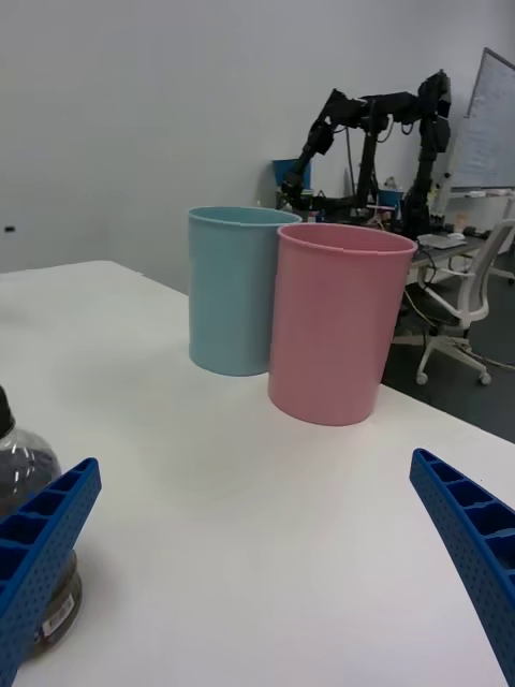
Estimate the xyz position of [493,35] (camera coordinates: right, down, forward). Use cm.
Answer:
(190.8, -247.5, 331.8)

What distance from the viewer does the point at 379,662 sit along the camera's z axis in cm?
28.2

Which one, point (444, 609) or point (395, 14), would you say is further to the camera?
point (395, 14)

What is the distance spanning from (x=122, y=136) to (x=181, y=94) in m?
0.316

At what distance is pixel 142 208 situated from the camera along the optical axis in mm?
1725

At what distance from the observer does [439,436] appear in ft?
1.717

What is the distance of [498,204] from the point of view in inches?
162.84

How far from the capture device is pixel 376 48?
2.386 meters

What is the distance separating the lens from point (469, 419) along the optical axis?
204.9 centimetres

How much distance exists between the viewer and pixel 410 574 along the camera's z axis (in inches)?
13.53

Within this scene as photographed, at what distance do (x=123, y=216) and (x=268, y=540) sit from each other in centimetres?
157.7

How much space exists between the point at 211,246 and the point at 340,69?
2.238 meters

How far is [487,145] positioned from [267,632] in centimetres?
401.6

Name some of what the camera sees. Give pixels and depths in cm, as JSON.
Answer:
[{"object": "bottle", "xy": [24, 464], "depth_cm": 23.1}]

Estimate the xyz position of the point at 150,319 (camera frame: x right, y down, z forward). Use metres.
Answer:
(-0.191, -0.052, 0.790)

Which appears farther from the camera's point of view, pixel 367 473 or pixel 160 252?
pixel 160 252

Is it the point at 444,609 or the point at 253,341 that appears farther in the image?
the point at 253,341

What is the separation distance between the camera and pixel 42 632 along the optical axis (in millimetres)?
263
